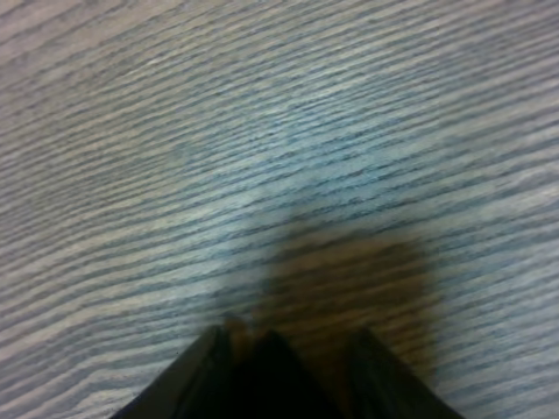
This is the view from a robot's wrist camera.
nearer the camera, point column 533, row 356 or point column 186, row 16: point column 533, row 356
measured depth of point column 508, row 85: 10.2 centimetres
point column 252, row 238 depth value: 10.8 centimetres
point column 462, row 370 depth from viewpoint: 9.5 centimetres
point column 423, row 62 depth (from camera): 10.6 centimetres
